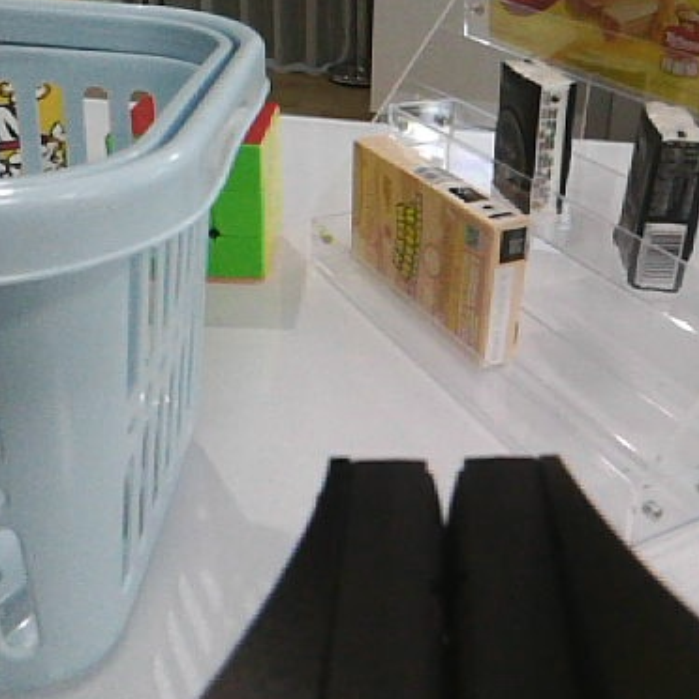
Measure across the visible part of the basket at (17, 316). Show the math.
Actual size ≈ 26.0 cm
Opposite edges: (49, 0), (49, 683)
Size in the image = 683 − 0 = 683 px
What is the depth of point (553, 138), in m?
0.490
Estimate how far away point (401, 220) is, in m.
0.536
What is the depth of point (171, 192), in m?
0.227
